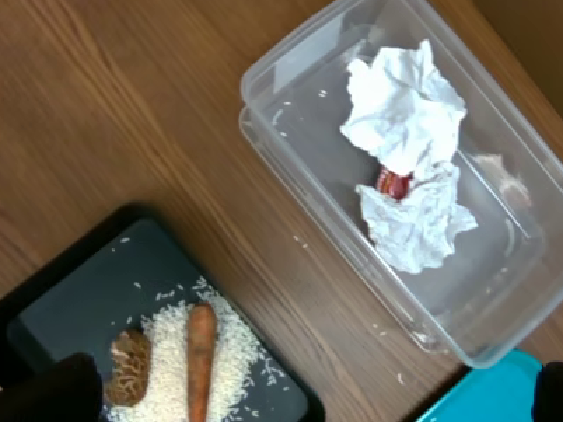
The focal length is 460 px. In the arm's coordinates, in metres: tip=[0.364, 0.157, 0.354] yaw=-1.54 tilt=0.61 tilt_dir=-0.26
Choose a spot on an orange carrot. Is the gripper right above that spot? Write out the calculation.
Orange carrot: pixel (203, 323)
Where the gripper would land: (244, 297)
Error right in the image ≈ -0.037 m
Error up in the image ≈ -0.022 m
Image right, in the arm's axes = (cos(yaw), sin(yaw)) = (cos(-1.54), sin(-1.54)) = (0.031, -1.000)
Image up, in the arm's axes = (-sin(yaw), cos(yaw)) = (1.000, 0.031)
Move = error right × image right + error up × image up = -0.037 × (0.031, -1.000) + (-0.022) × (1.000, 0.031) = (-0.023, 0.036) m
New position = tip + move = (0.364, 0.157) + (-0.023, 0.036) = (0.341, 0.193) m
Length of the move = √((-0.023)² + 0.036²) = 0.043 m
Lined up (within 0.02 m)? 0.043 ≥ 0.02, so no
